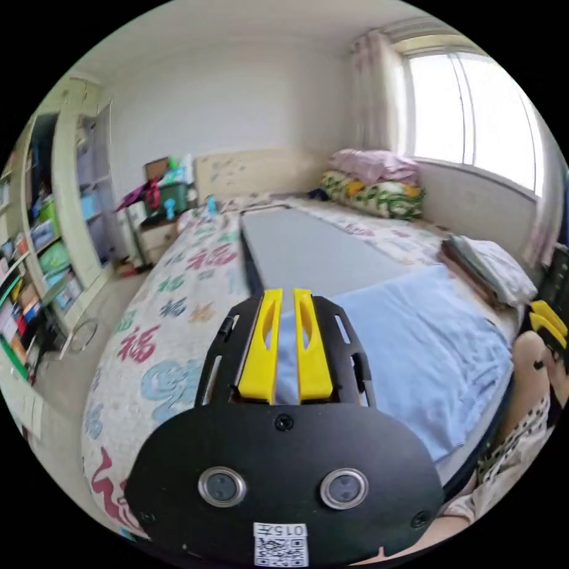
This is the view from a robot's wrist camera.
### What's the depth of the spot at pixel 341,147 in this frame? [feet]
7.1 ft.

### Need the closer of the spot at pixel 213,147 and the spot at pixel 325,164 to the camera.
The spot at pixel 213,147.

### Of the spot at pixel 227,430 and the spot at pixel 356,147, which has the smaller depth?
The spot at pixel 227,430.

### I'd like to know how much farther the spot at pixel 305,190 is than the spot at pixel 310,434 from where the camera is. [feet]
7.7 ft.

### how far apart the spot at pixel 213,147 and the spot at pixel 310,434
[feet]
9.0 ft.

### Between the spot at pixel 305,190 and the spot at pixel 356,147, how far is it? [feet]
3.5 ft.

